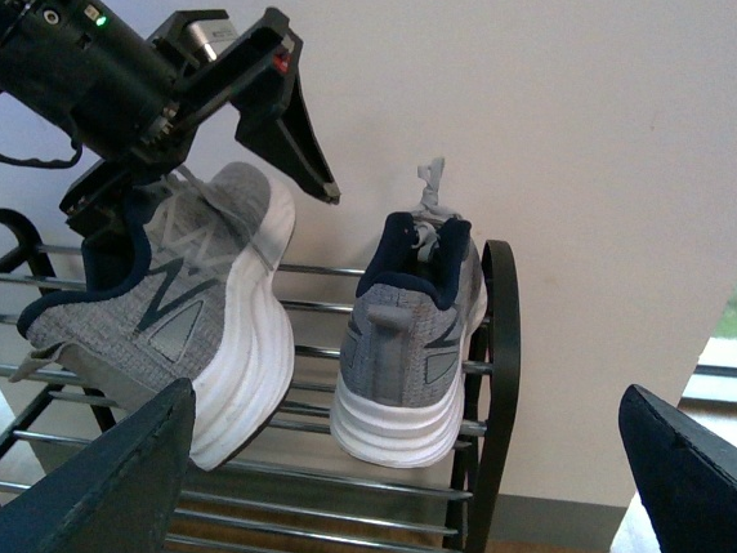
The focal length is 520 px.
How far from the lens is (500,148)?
46.7 cm

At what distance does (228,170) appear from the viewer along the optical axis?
357 millimetres

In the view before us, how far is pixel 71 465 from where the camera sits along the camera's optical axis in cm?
7.3

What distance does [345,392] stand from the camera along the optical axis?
0.292 m

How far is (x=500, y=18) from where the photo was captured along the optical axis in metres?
0.411

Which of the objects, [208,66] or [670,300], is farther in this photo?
[670,300]

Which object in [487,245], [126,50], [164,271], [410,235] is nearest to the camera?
[126,50]

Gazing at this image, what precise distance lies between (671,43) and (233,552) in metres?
0.817

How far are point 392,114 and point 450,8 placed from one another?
0.096m

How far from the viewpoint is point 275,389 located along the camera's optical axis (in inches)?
11.59

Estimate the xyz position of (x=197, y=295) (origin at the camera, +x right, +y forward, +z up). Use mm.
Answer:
(-94, 281, -11)

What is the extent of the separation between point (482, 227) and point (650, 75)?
18.9cm

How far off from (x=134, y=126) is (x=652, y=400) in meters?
0.236

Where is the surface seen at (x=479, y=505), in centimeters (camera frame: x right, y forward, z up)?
(9.2, 41.9, -18.9)

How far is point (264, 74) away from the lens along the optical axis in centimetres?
23.4

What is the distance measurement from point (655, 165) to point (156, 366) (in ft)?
1.460

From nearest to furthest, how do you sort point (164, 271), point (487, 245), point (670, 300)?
point (164, 271)
point (487, 245)
point (670, 300)

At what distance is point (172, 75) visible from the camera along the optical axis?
0.795 ft

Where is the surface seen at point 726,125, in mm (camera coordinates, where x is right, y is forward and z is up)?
(307, 439, 130)

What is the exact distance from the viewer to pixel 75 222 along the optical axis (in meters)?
0.273

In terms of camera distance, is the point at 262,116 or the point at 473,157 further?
the point at 473,157

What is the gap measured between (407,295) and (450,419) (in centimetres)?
9.5

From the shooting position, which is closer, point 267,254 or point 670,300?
point 267,254
